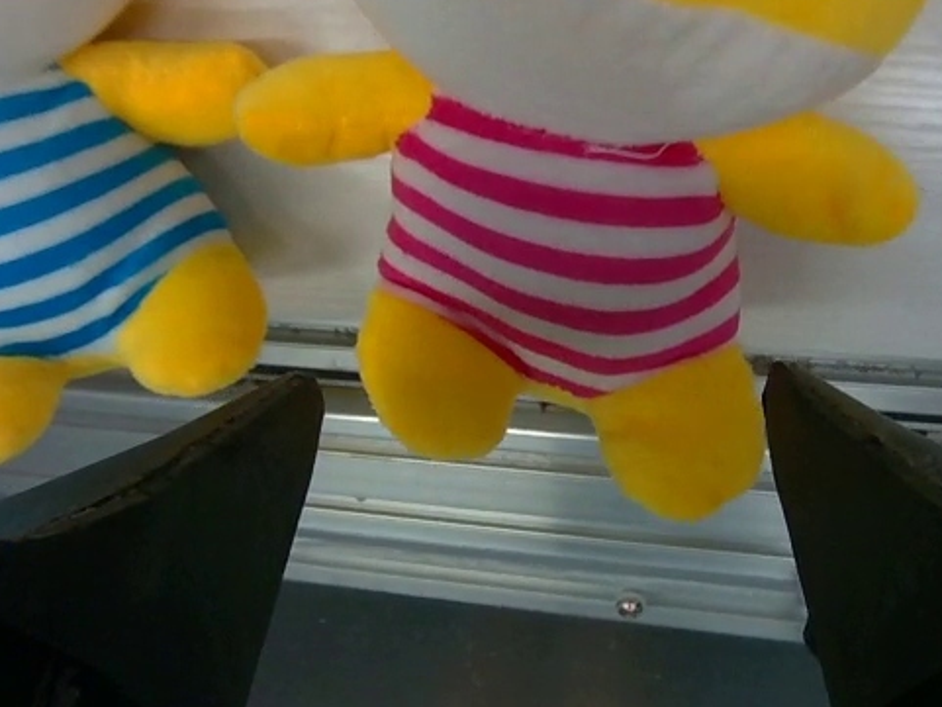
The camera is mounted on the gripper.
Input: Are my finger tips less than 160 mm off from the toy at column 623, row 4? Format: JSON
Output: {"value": true}
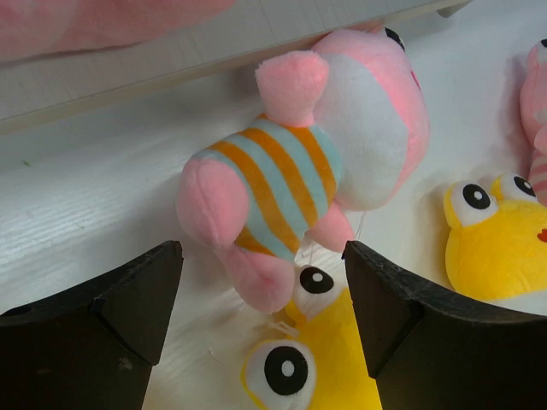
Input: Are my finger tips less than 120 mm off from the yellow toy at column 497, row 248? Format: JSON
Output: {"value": false}
